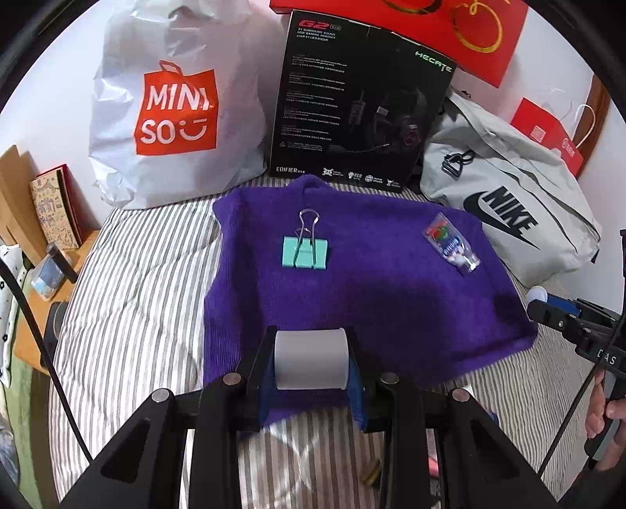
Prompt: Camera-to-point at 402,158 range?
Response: 29.7 centimeters.

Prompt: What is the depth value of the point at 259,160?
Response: 28.9 centimeters.

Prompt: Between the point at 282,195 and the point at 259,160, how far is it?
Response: 9.2 centimeters.

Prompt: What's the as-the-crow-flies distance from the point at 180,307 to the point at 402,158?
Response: 33.0 centimeters.

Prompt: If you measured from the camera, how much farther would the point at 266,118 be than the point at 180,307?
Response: 6.5 centimeters.

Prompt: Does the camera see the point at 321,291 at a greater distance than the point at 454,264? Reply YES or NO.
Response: NO.

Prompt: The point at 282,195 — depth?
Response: 24.0 centimeters.

